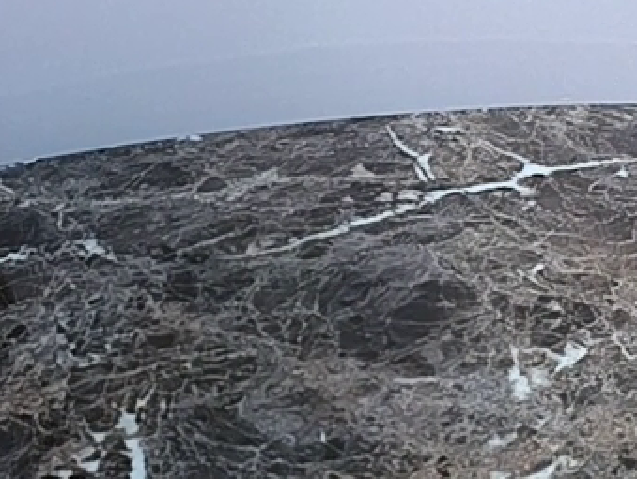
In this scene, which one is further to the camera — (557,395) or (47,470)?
(557,395)

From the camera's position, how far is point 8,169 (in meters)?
0.400

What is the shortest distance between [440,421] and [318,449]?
0.046 meters

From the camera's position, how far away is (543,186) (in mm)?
356

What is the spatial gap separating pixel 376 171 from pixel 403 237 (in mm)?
65

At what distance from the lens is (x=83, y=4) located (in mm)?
389

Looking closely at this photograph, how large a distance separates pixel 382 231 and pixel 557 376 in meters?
0.117

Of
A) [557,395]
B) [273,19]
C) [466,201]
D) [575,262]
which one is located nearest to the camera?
[557,395]

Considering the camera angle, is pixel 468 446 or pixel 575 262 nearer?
pixel 468 446

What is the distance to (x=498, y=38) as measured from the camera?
44.8 centimetres

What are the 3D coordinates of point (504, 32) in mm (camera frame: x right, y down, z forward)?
(139, -150, 446)

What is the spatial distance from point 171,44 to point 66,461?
29.5cm

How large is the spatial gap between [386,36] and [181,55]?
0.141 metres

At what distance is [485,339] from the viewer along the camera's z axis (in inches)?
10.26

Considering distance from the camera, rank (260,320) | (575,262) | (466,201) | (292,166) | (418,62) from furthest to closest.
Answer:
(418,62)
(292,166)
(466,201)
(575,262)
(260,320)

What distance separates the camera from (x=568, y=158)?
15.06 inches

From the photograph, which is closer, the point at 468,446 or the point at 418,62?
the point at 468,446

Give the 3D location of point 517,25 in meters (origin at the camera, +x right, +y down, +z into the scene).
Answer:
(0.149, -0.156, 0.444)

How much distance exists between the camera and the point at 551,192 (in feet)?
1.152

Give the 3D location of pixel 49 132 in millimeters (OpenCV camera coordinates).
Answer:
(-191, -81, 434)

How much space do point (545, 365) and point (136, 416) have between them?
0.164 meters

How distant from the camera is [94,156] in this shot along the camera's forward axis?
403 mm

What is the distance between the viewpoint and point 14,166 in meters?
0.402
